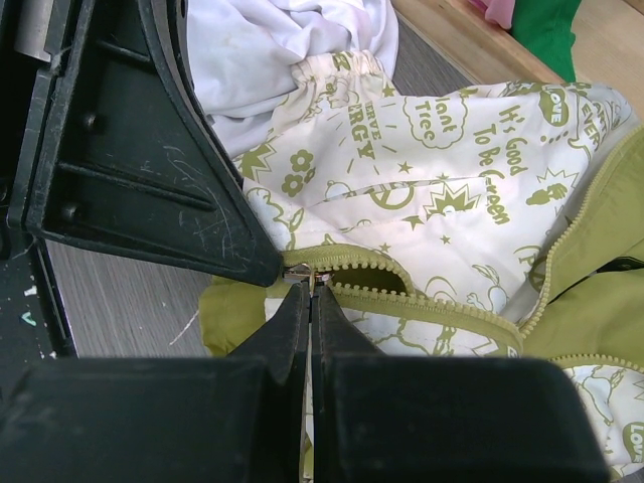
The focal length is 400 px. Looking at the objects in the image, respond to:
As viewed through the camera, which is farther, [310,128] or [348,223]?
[310,128]

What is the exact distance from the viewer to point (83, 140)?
0.398 feet

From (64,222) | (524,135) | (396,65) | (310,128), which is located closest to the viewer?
(64,222)

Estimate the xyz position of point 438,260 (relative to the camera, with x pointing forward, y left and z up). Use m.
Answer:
(0.253, -0.078, -0.009)

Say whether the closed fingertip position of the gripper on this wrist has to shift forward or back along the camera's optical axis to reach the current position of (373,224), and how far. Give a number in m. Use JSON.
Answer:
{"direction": "forward", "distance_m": 0.104}

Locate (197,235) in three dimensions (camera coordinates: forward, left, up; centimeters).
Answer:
(13.8, 4.2, 0.4)

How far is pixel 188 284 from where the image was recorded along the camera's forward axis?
0.30 metres

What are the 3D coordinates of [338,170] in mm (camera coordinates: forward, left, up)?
(264, -15, 50)

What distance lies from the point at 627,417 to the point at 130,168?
0.34 meters

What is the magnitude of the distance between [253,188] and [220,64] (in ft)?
0.67

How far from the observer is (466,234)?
10.18 inches

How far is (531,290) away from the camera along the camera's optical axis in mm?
260

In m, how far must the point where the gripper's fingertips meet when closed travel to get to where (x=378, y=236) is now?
0.11

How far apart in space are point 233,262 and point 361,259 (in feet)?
0.15

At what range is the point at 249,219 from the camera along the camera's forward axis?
0.457ft

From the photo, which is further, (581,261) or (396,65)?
(396,65)

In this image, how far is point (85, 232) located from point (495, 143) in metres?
0.24

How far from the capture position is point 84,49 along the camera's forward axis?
4.26 inches

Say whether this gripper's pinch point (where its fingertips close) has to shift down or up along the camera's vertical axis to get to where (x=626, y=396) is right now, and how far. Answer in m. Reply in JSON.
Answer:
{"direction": "down", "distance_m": 0.086}

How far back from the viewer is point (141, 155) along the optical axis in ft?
0.42

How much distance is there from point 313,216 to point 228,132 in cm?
20.4

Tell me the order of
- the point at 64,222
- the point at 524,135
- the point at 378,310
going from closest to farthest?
1. the point at 64,222
2. the point at 378,310
3. the point at 524,135

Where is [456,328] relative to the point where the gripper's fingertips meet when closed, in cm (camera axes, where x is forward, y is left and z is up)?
(0.2, -5.6, -1.4)

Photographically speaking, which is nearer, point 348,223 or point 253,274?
point 253,274

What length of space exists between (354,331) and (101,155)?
0.318ft

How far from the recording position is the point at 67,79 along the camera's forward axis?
0.11m

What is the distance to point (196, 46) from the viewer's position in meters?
0.32
